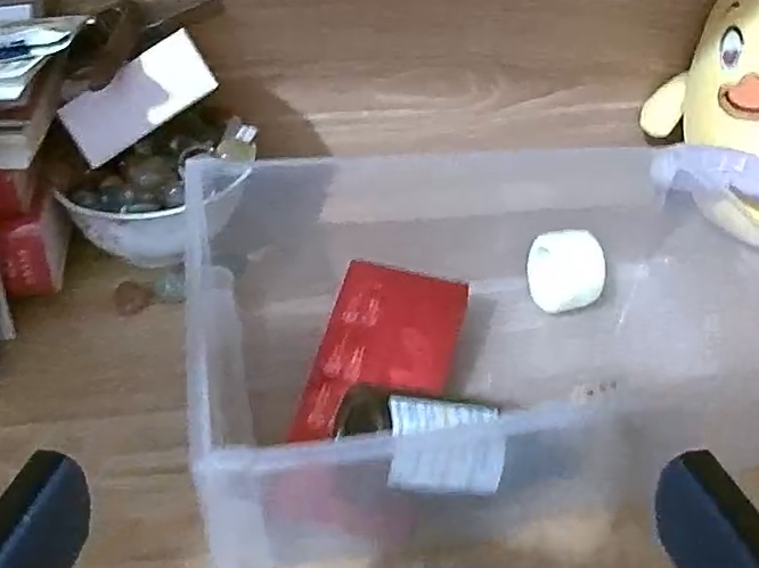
> Numbering them 1 and 2 from the right in this photo, which gets number 1, the white roll or the red packet at (381,340)?
the white roll
> Suppose someone exchanges the positions of the white roll and the red packet at (381,340); where would the red packet at (381,340) sit relative to the white roll in the photo, right or left?
right
